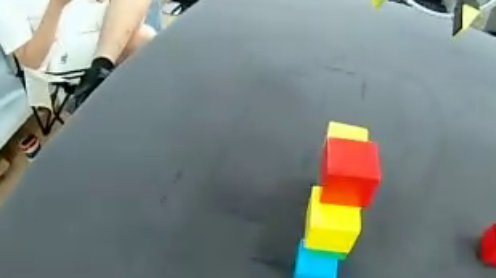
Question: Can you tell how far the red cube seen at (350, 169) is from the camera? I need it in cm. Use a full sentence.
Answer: The distance between the lens and the red cube seen at (350, 169) is 18.6 cm.

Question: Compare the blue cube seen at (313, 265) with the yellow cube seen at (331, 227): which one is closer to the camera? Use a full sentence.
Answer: Depth-wise, of the blue cube seen at (313, 265) and the yellow cube seen at (331, 227), the nearer is the yellow cube.

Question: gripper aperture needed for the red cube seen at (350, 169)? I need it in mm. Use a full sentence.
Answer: The real-world width of the red cube seen at (350, 169) is close to 34 mm.

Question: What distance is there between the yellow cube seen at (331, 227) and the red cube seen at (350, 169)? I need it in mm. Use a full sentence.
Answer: The real-world distance between the yellow cube seen at (331, 227) and the red cube seen at (350, 169) is approximately 36 mm.

